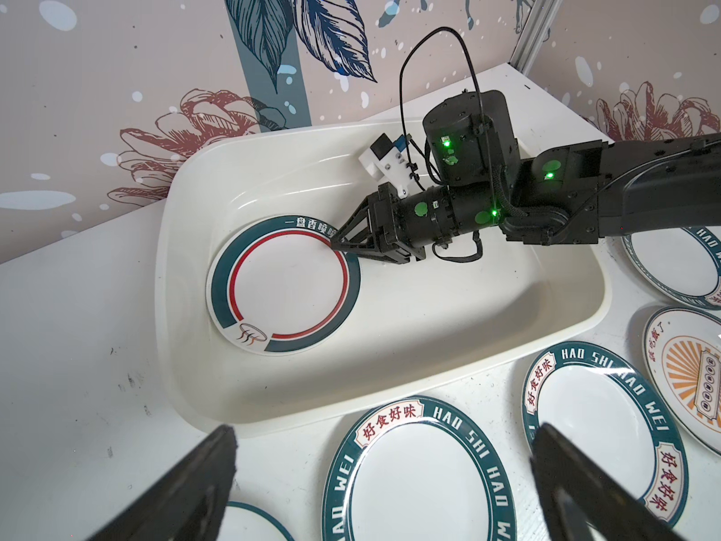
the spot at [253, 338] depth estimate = 14 inches
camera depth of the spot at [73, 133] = 14 inches
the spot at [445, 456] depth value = 12 inches
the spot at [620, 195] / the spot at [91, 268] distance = 22 inches
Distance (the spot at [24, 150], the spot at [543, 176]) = 21 inches
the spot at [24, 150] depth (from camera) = 14 inches
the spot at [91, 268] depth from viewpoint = 16 inches
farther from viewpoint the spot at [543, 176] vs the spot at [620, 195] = the spot at [543, 176]
